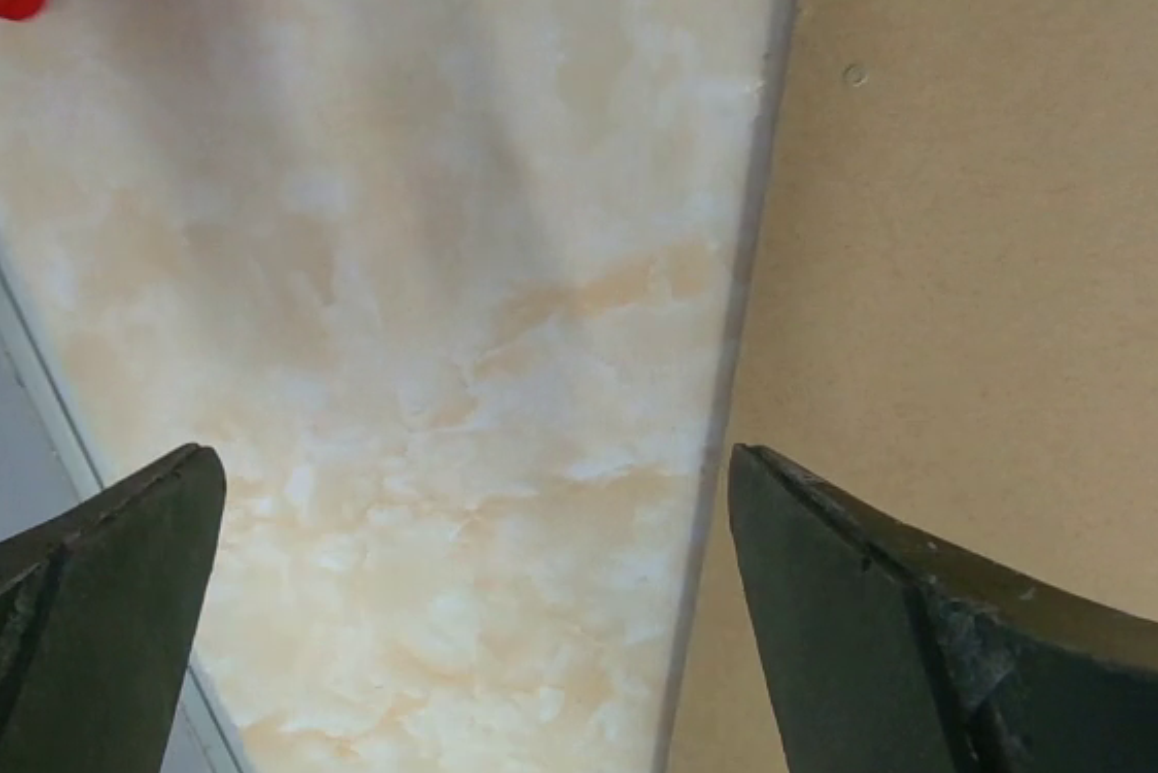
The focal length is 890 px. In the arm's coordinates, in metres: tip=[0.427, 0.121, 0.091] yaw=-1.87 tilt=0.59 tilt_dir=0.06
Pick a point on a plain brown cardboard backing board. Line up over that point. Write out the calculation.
Plain brown cardboard backing board: at (1037, 332)
Going straight down, the gripper lands at: (536, 342)
Gap right in the image ≈ 0.106 m
Gap up in the image ≈ 0.009 m
Image right, in the arm's axes = (cos(yaw), sin(yaw)) = (cos(-1.87), sin(-1.87)) = (-0.295, -0.956)
Image up, in the arm's axes = (-sin(yaw), cos(yaw)) = (0.956, -0.295)
Move = gap right × image right + gap up × image up = 0.106 × (-0.295, -0.956) + 0.009 × (0.956, -0.295) = (-0.023, -0.104) m
Goal = tip + move = (0.427, 0.121) + (-0.023, -0.104) = (0.404, 0.017) m
Length of the move = √((-0.023)² + (-0.104)²) = 0.107 m
Lined up already (within 0.02 m)? 0.107 ≥ 0.02, so no
